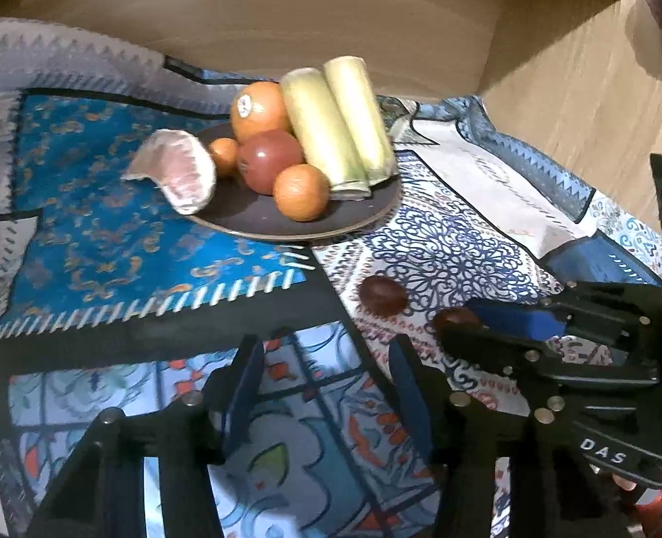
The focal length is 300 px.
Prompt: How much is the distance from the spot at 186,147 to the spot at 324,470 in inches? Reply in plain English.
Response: ~7.9 in

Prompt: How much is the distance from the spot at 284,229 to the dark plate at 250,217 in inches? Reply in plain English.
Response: ~1.1 in

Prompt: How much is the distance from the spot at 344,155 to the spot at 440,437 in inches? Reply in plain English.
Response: ~7.2 in

